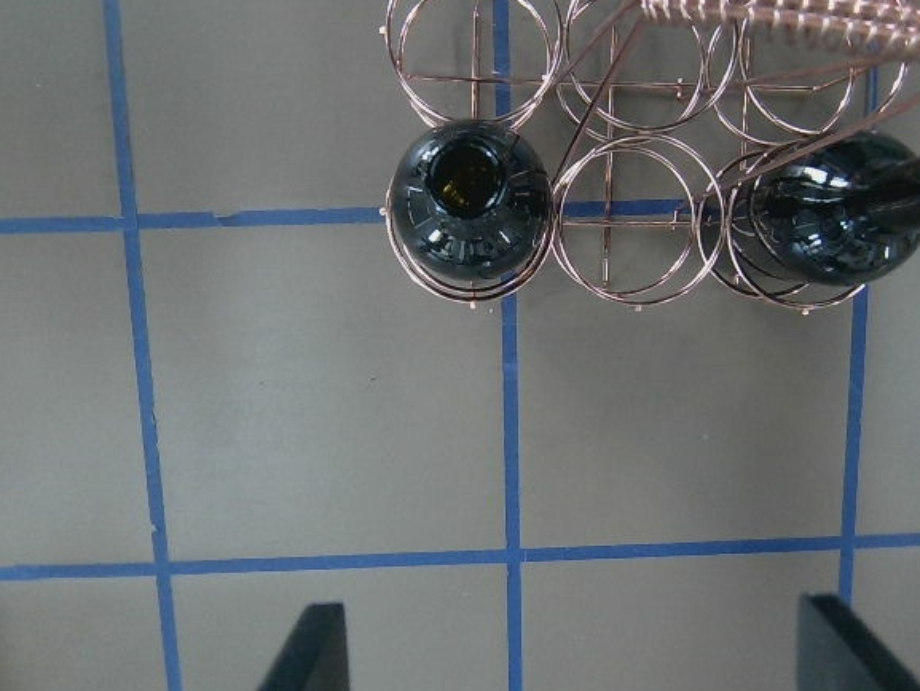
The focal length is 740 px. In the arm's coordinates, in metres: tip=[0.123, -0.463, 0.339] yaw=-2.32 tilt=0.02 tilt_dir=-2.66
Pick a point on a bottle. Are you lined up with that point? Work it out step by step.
Bottle: at (471, 189)
Going straight down, the gripper lands at: (521, 377)
Offset right in the image ≈ -0.022 m
Offset up in the image ≈ 0.100 m
Image right, in the arm's axes = (cos(yaw), sin(yaw)) = (cos(-2.32), sin(-2.32)) = (-0.681, -0.732)
Image up, in the arm's axes = (-sin(yaw), cos(yaw)) = (0.732, -0.681)
Move = offset right × image right + offset up × image up = -0.022 × (-0.681, -0.732) + 0.100 × (0.732, -0.681) = (0.088, -0.052) m
Goal = tip + move = (0.123, -0.463) + (0.088, -0.052) = (0.211, -0.515) m
Distance to move = √(0.088² + (-0.052)²) = 0.102 m
Lined up (within 0.02 m)? 0.102 ≥ 0.02, so no
